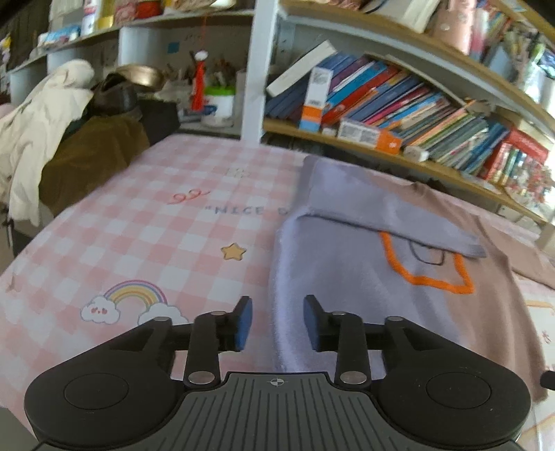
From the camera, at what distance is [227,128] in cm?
58.1

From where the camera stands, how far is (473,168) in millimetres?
536

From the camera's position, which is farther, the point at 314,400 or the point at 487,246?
the point at 487,246

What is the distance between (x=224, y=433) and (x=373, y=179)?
1.560 feet

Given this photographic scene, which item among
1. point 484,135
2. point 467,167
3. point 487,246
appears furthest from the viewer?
point 467,167

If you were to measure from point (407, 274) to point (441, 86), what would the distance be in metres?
0.46

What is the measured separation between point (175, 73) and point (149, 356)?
2.669 feet

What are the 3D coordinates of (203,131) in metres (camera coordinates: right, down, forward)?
(-0.187, -0.269, 0.586)

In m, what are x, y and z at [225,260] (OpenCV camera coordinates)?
(-0.053, 0.021, 0.256)

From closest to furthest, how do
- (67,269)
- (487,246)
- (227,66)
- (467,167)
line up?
(67,269)
(487,246)
(467,167)
(227,66)

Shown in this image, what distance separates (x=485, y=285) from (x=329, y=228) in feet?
0.79

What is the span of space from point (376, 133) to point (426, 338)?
52.5 cm

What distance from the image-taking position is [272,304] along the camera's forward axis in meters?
0.21

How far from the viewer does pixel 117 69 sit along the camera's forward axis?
1.407 ft

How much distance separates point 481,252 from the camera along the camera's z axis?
1.022 feet

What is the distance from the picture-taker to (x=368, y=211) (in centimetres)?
34.8

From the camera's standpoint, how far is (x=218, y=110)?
54.9 centimetres

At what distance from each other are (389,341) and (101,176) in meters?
0.41

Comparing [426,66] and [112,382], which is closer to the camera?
[112,382]

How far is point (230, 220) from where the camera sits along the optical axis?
0.31 meters

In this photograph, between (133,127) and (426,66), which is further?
(426,66)

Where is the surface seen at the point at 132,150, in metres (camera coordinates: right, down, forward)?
(-0.246, -0.150, 0.370)

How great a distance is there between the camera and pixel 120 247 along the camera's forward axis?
244mm
